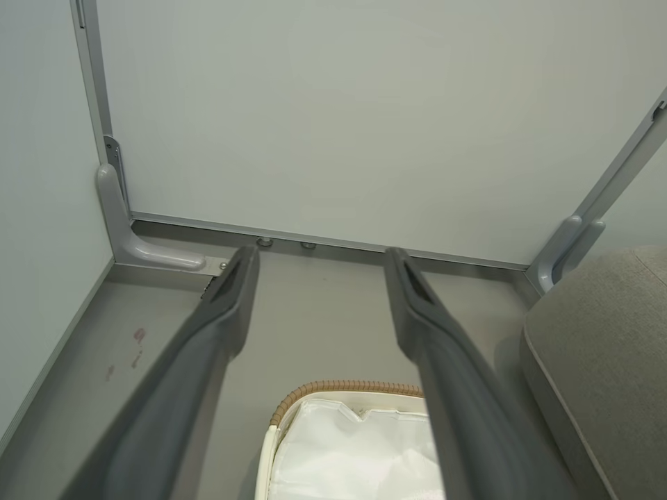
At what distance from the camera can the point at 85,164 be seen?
0.427 metres

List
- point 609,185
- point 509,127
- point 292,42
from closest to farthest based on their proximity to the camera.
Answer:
1. point 292,42
2. point 509,127
3. point 609,185

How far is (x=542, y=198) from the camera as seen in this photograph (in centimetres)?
73.1

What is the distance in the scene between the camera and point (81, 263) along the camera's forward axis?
457 millimetres

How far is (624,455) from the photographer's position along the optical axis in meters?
0.423

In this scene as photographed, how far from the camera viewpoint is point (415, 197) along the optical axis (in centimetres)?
70.1

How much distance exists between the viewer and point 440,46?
1.712 feet

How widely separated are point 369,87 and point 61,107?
17.11 inches

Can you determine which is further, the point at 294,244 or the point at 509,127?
the point at 294,244

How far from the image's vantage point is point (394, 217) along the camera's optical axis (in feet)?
2.392

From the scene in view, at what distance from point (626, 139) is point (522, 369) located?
49.2 centimetres

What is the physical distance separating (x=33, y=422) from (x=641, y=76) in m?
1.101

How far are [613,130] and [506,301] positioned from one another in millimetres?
422

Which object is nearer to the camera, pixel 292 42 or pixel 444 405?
pixel 444 405

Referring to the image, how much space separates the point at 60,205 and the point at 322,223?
459 millimetres

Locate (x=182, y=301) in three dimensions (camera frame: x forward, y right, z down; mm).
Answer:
(627, -288, 97)

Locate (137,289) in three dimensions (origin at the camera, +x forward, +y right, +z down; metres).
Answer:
(0.623, -0.377, 0.076)

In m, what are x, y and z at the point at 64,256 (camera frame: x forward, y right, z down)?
(0.411, -0.351, 0.009)

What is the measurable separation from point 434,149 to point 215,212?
0.447 metres

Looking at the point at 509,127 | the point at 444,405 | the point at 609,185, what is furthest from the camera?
the point at 609,185

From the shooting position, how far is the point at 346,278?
78.4cm

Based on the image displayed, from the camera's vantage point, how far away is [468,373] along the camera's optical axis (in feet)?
0.227
